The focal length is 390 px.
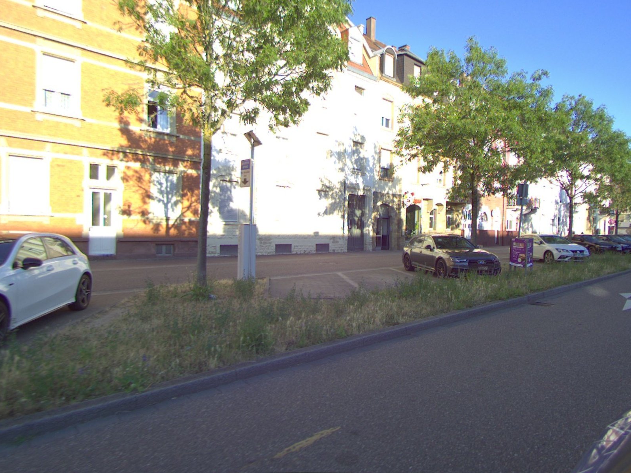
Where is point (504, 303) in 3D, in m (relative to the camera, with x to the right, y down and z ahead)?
(3.94, 1.35, 8.31)

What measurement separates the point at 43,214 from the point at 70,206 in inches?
34.3

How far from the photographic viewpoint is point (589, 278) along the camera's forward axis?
12560mm

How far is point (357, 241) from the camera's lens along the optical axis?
2527 centimetres

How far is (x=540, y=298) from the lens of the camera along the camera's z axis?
9.50m

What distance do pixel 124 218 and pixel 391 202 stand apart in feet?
57.0

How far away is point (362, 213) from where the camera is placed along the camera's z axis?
83.4 ft

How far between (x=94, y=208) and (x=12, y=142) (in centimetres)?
334

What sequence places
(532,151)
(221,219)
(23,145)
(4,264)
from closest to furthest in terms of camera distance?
(4,264)
(23,145)
(532,151)
(221,219)

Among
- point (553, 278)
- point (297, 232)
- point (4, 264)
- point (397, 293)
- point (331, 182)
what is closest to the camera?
point (4, 264)

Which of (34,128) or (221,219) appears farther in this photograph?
(221,219)

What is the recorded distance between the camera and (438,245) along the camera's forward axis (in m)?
13.4

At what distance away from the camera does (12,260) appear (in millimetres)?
5255

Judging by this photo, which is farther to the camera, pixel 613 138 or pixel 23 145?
pixel 613 138

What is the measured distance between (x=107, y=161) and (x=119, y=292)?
7.90m

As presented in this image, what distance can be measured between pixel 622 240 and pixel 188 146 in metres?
29.9

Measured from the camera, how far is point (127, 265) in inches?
556

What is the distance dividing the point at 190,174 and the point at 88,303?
1067 cm

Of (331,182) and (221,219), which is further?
(331,182)

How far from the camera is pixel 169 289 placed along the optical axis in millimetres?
8252

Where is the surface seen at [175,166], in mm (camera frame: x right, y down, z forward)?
(-6080, -2920, 16832)

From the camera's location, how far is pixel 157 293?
8.02 m

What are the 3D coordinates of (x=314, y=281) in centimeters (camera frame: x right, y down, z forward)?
(-4, 126, 1145)
